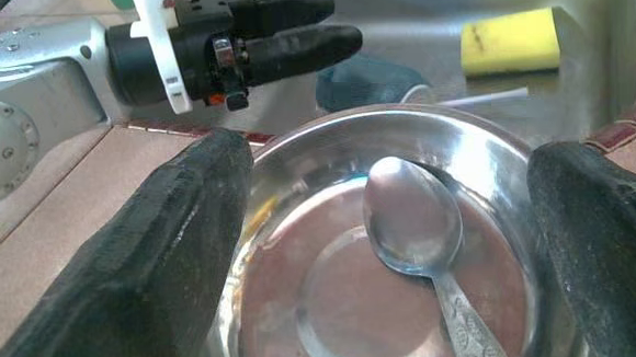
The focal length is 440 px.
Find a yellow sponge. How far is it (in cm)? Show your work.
Position in the image: (515, 42)
Edges: (462, 47), (556, 38)
Size in the image = sqrt((556 - 462)^2 + (47 - 38)^2) = 94 px
True size ≈ 9.0 cm
Distance from the camera = focal length * true size / size in the image = 440 * 9.0 / 94 = 42.1 cm
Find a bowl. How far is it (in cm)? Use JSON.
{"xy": [315, 320], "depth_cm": 16.9}
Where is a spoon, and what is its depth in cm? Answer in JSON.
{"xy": [410, 210], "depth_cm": 18.2}
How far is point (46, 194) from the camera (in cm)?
26.6
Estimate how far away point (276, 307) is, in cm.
17.3
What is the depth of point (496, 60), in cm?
44.2
